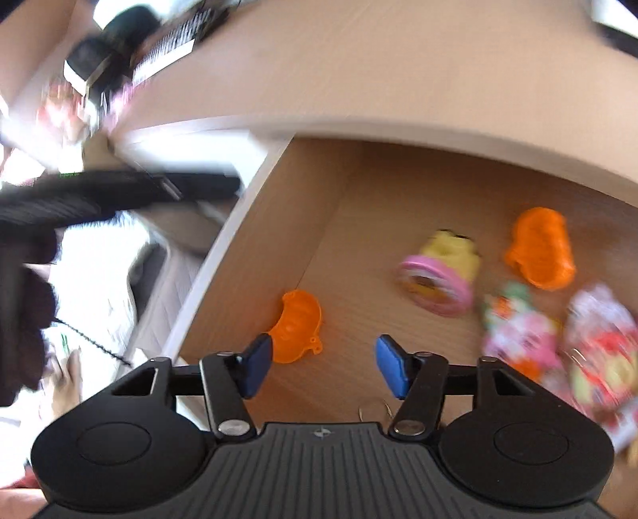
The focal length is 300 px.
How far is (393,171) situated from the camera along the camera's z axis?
0.852 feet

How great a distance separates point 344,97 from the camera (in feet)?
0.483

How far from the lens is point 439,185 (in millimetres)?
237

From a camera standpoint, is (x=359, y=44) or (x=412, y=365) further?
(x=359, y=44)

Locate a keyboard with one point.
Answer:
[172, 48]

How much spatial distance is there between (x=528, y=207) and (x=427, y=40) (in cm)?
15.2

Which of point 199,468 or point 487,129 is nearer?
point 199,468

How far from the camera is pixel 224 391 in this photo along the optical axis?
2.83 inches

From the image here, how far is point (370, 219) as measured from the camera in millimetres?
255

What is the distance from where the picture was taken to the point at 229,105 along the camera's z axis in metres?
0.203

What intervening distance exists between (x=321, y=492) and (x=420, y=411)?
1.33 inches

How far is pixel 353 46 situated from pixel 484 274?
194 mm

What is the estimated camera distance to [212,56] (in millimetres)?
293

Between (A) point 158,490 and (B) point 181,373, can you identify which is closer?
(A) point 158,490

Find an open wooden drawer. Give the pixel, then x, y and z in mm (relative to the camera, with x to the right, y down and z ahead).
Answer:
(359, 224), at (31, -44, 257)

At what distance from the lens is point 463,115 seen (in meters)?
0.110

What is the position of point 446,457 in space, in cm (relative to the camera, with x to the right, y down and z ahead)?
(2.3, 3.5, 4.5)

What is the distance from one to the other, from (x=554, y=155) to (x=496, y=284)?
4.92 inches

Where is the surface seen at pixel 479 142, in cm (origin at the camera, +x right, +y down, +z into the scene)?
(6.8, -5.7, 10.6)
